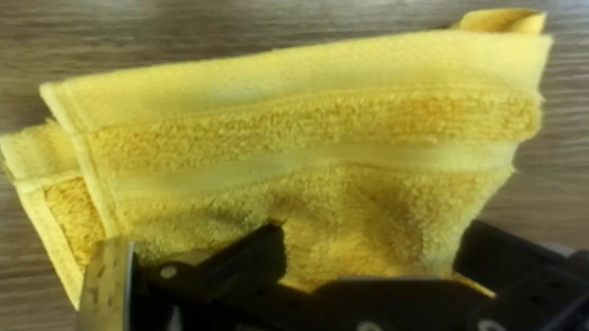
* **lens-to-pixel 407,143 distance (centimetres):** 11.9
* **farther item, pixel 387,289 vs pixel 58,296:** pixel 58,296
* **depth to pixel 75,109 (centimetres):** 10.4
* **pixel 572,35 depth from viewpoint (centimetres):** 13.0
* **nearer to lens (pixel 348,58 / pixel 287,239):** pixel 348,58
* **pixel 407,143–pixel 75,109 distance (centimetres):** 10.9
* **est. distance pixel 287,239 to pixel 58,296 (centimetres):** 9.4
